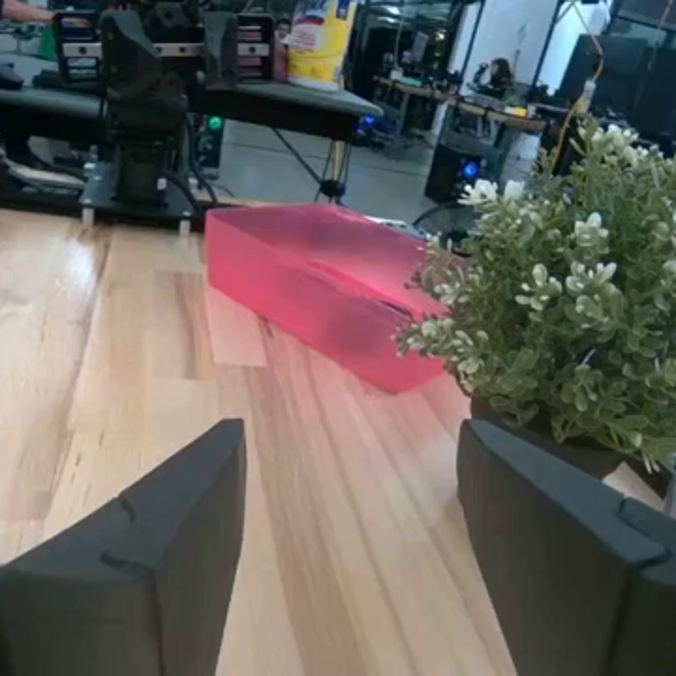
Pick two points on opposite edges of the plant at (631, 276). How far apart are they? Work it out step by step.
Actual span ~ 12.9 cm
Opposite edges: (593, 440), (660, 155)
Apparent span = sqrt((660 - 593)**2 + (440 - 155)**2) = 293 px
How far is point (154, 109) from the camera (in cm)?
64.4
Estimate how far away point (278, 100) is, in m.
1.015
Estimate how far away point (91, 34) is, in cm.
51.0
